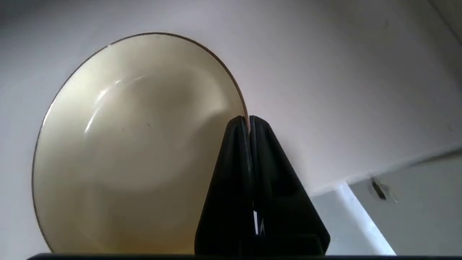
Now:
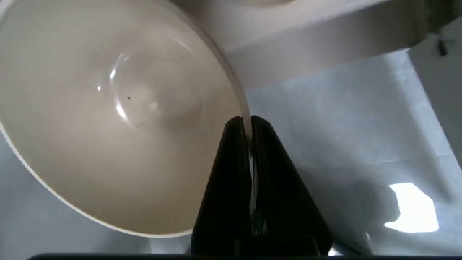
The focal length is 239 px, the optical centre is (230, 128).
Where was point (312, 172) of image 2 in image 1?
out of view
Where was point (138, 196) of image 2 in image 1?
out of view
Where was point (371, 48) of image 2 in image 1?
hidden
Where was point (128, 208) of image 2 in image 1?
out of view
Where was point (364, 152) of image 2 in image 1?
out of view
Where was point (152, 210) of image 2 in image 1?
out of view
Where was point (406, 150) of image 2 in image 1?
out of view
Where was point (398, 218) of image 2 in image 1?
out of view
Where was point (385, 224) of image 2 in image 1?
out of view
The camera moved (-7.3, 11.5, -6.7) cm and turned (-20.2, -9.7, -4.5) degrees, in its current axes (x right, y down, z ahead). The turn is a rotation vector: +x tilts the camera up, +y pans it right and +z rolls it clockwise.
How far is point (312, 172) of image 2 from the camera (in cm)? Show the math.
In image 1: out of view, so can't triangulate
Estimated depth ≈ 66.5 cm
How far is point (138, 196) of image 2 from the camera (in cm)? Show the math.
In image 1: out of view, so can't triangulate
Estimated depth ≈ 17.0 cm
